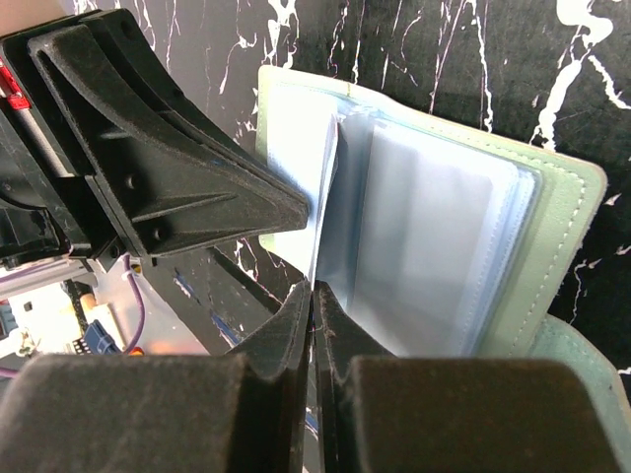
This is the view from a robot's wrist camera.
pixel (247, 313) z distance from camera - 30.1 centimetres
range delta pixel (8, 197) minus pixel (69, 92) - 3.9 centimetres
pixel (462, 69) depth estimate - 12.4 centimetres
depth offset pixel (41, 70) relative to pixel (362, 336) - 4.2 centimetres
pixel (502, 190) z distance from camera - 12.0 centimetres
